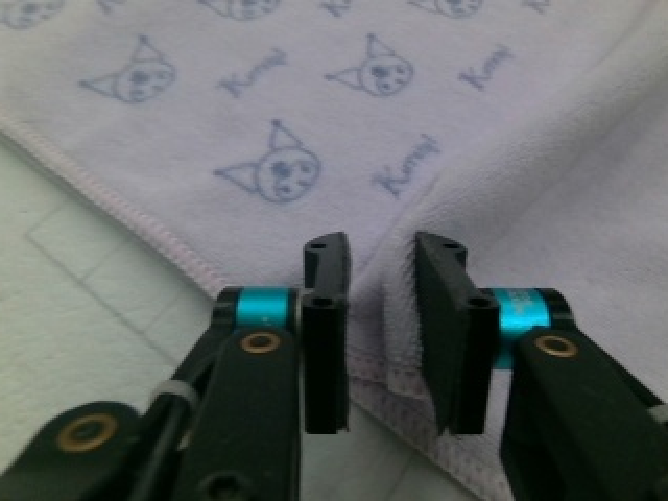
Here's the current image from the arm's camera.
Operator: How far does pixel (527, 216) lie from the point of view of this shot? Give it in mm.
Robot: 128
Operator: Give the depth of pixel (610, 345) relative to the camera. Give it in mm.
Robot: 103
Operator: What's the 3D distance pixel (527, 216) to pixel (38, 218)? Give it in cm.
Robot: 14.0
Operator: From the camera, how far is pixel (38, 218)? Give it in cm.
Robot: 13.1
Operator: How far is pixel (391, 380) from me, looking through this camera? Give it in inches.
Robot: 3.6
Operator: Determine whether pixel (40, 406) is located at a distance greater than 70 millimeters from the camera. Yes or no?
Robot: Yes
